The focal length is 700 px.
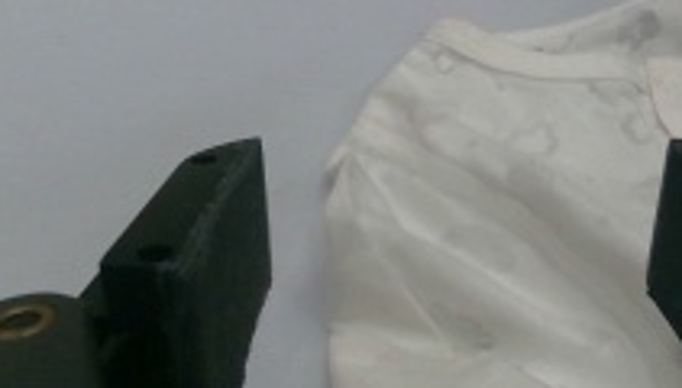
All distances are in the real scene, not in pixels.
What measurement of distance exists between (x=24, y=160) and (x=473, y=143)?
0.13 meters

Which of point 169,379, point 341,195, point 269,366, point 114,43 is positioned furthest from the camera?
point 114,43

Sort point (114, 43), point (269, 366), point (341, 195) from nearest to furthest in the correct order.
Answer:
1. point (269, 366)
2. point (341, 195)
3. point (114, 43)

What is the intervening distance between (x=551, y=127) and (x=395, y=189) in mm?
58

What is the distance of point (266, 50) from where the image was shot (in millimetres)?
235

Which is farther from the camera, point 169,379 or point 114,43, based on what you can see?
point 114,43

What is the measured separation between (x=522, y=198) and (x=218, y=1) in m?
0.12

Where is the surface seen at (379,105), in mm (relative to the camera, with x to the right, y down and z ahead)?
(13, -28, 225)

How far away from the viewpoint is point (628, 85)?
0.23 m

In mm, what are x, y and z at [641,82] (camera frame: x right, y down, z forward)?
(104, -39, 236)

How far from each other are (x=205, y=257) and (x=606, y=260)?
14.7 centimetres

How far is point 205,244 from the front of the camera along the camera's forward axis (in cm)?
8.4

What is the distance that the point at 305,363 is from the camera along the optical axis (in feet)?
0.57

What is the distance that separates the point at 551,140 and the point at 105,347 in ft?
0.56

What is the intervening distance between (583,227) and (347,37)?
10.1 centimetres

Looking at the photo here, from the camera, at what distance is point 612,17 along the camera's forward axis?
25.6cm

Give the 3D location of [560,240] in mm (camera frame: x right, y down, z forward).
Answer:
(65, 14, 199)

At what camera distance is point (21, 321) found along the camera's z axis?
0.262 feet

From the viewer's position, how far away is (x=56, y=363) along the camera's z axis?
71mm

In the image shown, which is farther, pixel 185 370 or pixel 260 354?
pixel 260 354

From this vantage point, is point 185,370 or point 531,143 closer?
point 185,370

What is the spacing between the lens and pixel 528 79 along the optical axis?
0.771ft

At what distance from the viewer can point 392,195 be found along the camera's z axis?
8.07 inches
